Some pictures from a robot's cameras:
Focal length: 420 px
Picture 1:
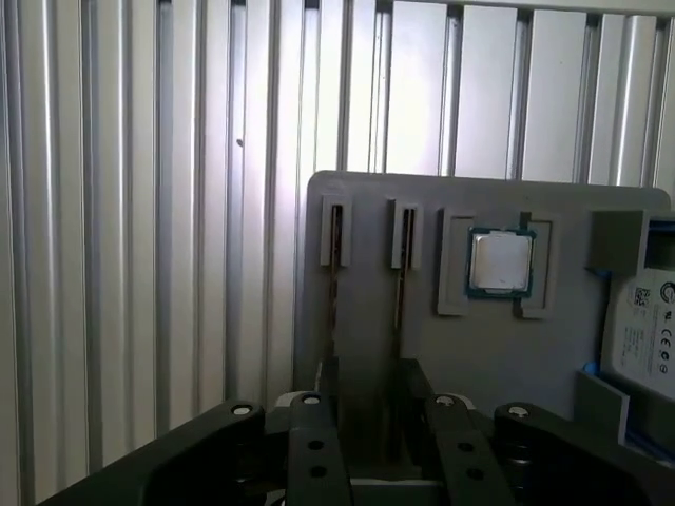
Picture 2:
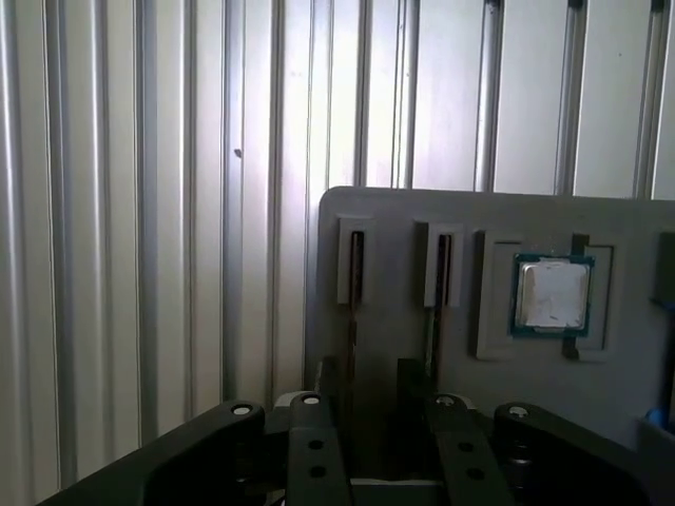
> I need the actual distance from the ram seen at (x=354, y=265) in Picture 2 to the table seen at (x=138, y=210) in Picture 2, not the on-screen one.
I get 0.105 m.
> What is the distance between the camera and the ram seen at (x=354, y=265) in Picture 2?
0.173 m or so.
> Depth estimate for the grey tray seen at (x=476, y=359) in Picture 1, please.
0.238 m, roughly.
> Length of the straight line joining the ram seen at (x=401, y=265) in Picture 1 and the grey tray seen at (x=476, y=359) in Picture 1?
Estimated: 0.074 m.
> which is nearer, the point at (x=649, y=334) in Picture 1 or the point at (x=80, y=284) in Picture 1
The point at (x=649, y=334) in Picture 1 is closest.
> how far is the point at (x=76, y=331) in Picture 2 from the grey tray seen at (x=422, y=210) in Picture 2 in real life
About 0.174 m, straight-line.
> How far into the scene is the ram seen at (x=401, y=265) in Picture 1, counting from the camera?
Depth: 0.217 m.
